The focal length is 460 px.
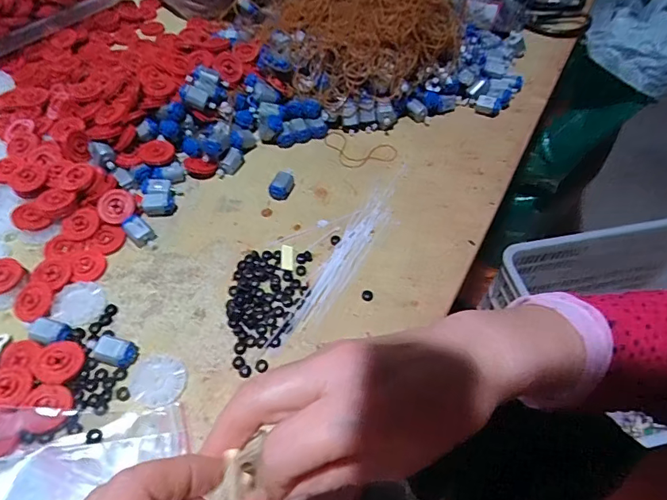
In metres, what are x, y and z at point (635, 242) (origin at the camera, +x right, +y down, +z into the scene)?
(0.691, -0.018, 1.045)

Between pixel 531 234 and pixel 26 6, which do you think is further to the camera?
pixel 531 234

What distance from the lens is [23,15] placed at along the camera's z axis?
547 mm

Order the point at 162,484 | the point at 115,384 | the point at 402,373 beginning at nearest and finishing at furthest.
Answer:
the point at 162,484
the point at 402,373
the point at 115,384

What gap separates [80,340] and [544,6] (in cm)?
76.3

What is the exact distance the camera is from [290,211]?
44.7 centimetres

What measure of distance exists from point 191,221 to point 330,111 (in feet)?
0.64

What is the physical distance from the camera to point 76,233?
1.340 feet

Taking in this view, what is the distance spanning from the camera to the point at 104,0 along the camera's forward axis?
63.8 centimetres

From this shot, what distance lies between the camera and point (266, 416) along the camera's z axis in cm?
20.1

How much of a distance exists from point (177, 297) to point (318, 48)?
0.997 feet

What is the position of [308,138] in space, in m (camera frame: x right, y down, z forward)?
(-0.027, -0.122, 0.499)

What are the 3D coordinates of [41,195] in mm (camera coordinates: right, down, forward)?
(-262, -49, 410)

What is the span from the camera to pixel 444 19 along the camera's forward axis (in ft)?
1.63

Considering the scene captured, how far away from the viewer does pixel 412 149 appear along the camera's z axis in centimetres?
50.4

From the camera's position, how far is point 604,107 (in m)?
0.72

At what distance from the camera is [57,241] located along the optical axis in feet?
1.32

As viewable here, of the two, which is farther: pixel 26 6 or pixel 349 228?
pixel 26 6

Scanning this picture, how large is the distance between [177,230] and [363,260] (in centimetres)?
17.6

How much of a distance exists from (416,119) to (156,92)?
0.28 meters

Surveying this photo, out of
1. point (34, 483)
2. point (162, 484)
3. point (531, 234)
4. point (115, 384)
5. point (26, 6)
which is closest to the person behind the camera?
point (162, 484)

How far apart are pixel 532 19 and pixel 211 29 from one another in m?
0.47

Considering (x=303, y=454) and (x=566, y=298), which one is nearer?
(x=303, y=454)
